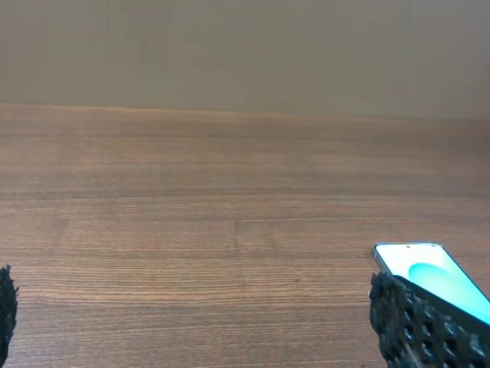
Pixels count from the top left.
Q1. Is the phone sitting left or right of the fingertips? Reply in plain English.
A1. Right, judging by the image.

Q2. What's the forward offset of the phone from the fingertips along the tool axis? Reply in plain English.
A2. 7.8 in from the fingertips.

